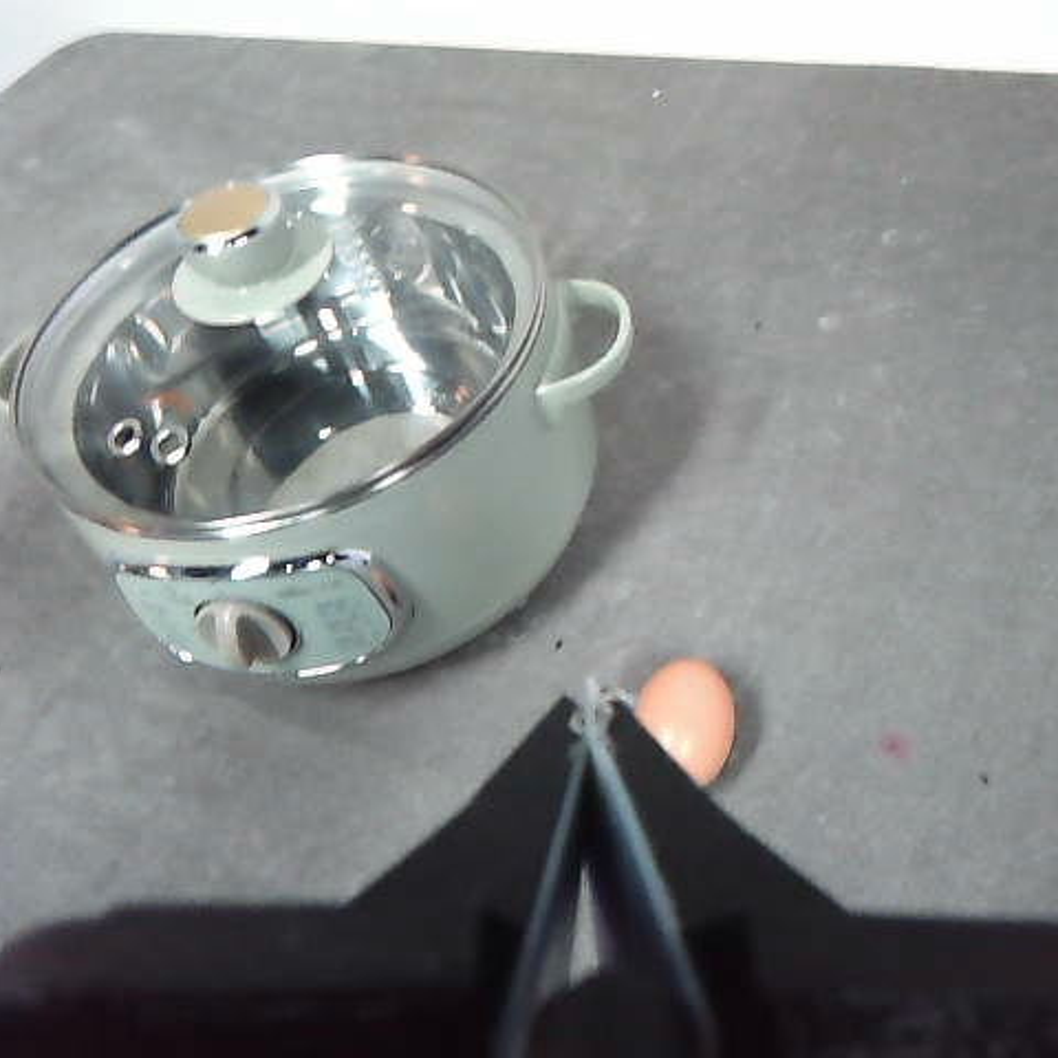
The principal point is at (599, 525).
Prompt: Along the camera axes (x right, y down, z forward), how far is the lid from the camera in each direction? Give signed values in centimetres.
Response: (-15.4, -9.7, 50.6)

Prompt: Estimate the camera-relative 3D coordinates of the egg. Units: centimetres. Axes: x right, y down, z forward.
Response: (3.6, 7.1, 40.7)

